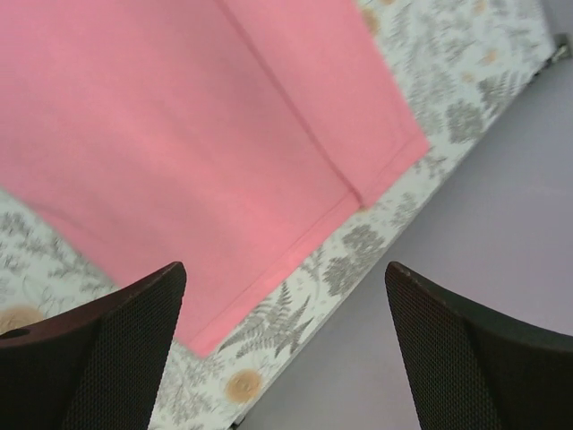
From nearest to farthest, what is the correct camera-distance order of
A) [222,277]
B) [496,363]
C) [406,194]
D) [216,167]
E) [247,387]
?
[496,363] < [216,167] < [222,277] < [247,387] < [406,194]

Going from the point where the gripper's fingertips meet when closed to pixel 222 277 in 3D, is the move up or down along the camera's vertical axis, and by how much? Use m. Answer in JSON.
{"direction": "down", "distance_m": 0.038}

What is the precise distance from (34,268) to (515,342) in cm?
32.4

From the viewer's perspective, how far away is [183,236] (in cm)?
32.1

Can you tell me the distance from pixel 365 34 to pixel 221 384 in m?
0.392

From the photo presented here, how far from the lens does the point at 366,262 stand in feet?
1.368

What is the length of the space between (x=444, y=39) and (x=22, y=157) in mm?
427

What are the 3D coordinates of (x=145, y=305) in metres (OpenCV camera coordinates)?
(-0.042, 0.026, 0.104)

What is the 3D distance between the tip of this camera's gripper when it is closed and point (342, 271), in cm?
26.7

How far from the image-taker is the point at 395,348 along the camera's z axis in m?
0.354

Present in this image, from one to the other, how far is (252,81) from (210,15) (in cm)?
6.2

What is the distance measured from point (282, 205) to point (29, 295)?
8.99 inches

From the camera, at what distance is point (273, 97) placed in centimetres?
32.7

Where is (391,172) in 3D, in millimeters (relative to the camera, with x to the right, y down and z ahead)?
(120, -53, 402)

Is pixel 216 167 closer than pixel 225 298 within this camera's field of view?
Yes

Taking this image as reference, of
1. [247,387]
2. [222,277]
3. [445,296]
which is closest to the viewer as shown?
[445,296]

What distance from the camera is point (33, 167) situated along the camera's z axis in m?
0.263

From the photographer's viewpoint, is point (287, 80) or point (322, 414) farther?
point (322, 414)

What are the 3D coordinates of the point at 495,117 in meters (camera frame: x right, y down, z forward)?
(0.270, -0.131, 0.451)

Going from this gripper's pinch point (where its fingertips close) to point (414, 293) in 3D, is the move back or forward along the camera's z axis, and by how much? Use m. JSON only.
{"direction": "back", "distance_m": 0.039}

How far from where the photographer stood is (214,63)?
0.299 m

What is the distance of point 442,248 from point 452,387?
337 mm

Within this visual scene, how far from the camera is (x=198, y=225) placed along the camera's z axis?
324mm

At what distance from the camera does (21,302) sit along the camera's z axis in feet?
0.915

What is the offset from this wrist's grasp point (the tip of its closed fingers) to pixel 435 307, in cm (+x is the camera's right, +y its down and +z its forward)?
(4.1, 0.5, -5.5)

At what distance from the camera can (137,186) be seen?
296 mm

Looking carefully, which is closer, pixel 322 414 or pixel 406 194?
pixel 322 414
